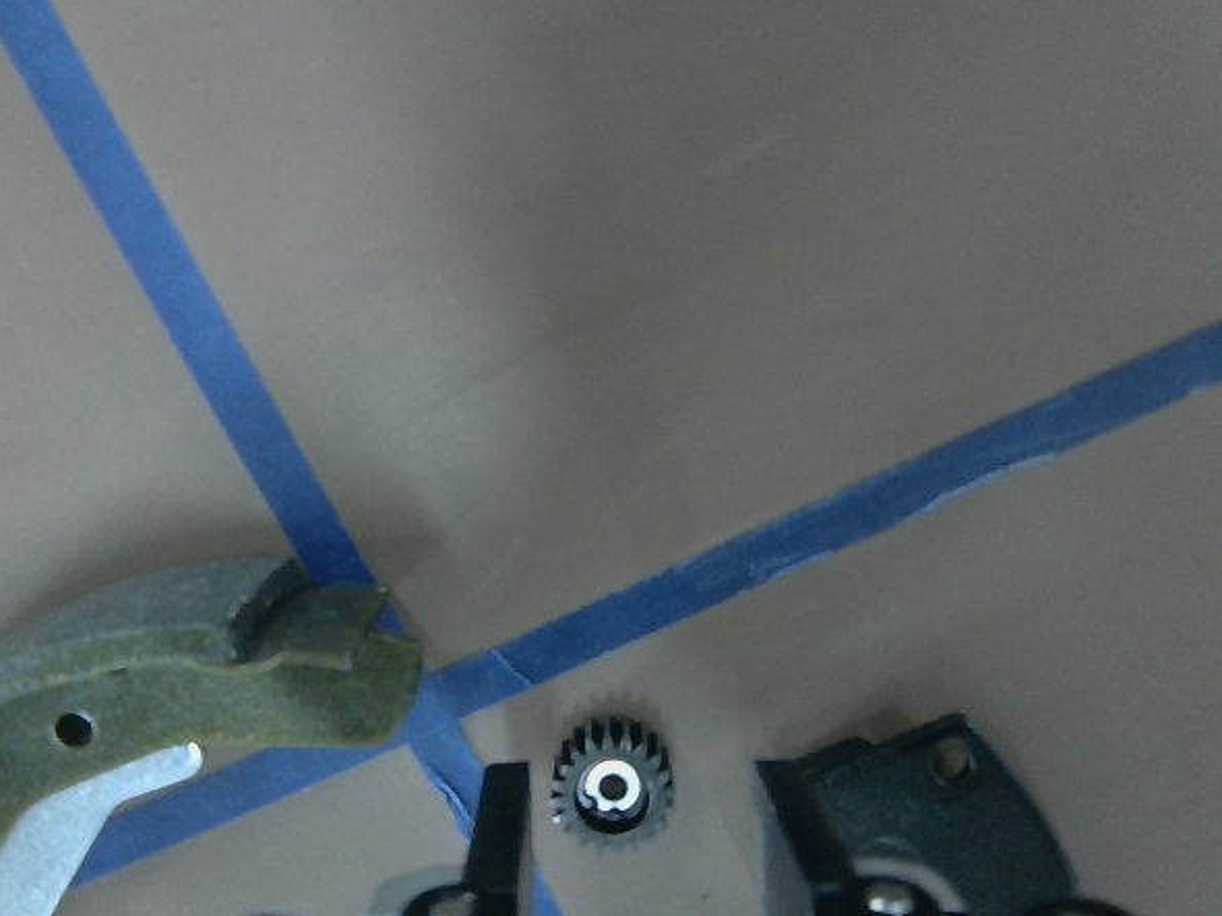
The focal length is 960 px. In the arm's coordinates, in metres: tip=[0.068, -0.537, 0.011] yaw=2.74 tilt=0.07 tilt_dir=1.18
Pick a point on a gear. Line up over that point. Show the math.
Gear: at (613, 786)
Where the gripper would land: (635, 785)
Offset right in the picture ~ -0.004 m
Offset up in the picture ~ -0.001 m
Picture right, in the arm's axes = (cos(yaw), sin(yaw)) = (cos(2.74), sin(2.74)) = (-0.920, 0.391)
Picture up, in the arm's axes = (-sin(yaw), cos(yaw)) = (-0.391, -0.920)
Move = offset right * picture right + offset up * picture up = -0.004 * (-0.920, 0.391) + (-0.001) * (-0.391, -0.920) = (0.004, -0.001) m
Target = tip + move = (0.068, -0.537) + (0.004, -0.001) = (0.072, -0.538) m
Distance to move = sqrt(0.004**2 + (-0.001)**2) = 0.004 m
Lined up before the move (within 0.02 m)? 0.004 < 0.02, so yes
